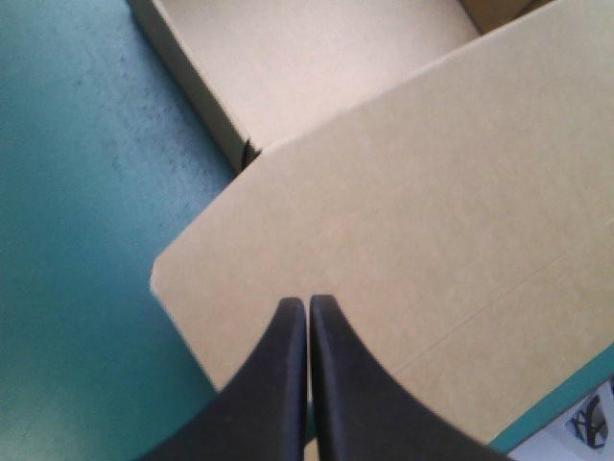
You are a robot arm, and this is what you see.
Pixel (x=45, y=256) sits 352 millimetres from the camera.
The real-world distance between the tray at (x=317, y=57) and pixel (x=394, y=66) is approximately 72 millimetres.
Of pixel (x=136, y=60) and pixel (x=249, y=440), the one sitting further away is pixel (x=136, y=60).
